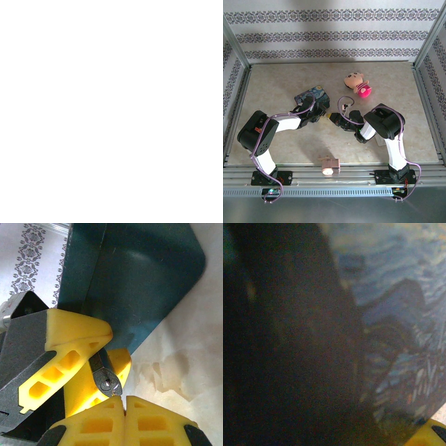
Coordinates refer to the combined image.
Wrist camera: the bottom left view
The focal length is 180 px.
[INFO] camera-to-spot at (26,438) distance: 110 millimeters.
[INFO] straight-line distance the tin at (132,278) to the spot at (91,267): 23 millimeters.
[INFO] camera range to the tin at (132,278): 102 millimeters.
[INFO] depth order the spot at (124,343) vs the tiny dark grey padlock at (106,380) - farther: The spot at (124,343).
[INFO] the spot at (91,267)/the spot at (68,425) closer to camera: The spot at (68,425).
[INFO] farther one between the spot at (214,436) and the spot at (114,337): The spot at (114,337).
